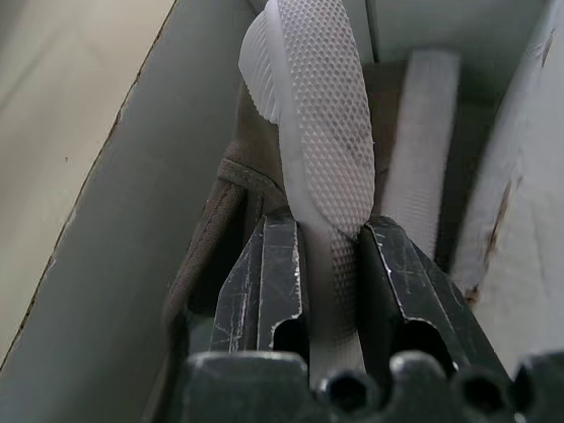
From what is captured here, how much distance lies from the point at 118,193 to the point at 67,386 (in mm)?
81

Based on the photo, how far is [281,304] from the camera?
6.2 cm

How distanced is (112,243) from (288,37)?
0.12 m

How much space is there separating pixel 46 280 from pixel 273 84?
112 mm

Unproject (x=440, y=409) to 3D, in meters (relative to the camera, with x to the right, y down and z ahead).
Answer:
(0.022, 0.027, 0.055)

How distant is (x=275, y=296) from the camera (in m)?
0.06

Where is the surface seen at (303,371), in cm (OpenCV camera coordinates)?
(0.3, 2.3, 5.7)

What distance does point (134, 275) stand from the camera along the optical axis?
180 millimetres

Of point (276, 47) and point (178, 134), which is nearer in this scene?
point (276, 47)

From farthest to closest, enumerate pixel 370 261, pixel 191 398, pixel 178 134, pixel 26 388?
pixel 178 134 → pixel 26 388 → pixel 370 261 → pixel 191 398

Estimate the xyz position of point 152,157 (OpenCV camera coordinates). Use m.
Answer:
(-0.055, -0.023, 0.173)

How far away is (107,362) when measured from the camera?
7.10 inches

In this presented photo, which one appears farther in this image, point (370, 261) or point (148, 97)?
point (148, 97)

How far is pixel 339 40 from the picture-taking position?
8.8 cm

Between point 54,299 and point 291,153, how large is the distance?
0.12 meters

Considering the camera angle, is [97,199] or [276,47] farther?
[97,199]

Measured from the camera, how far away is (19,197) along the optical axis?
264 millimetres

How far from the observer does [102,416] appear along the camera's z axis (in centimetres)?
18.5

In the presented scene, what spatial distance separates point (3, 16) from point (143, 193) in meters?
0.28

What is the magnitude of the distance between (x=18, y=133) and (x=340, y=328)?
289 millimetres

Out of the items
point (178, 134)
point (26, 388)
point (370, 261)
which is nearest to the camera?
point (370, 261)

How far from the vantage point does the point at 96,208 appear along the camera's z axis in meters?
0.16

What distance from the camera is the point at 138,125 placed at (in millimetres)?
162
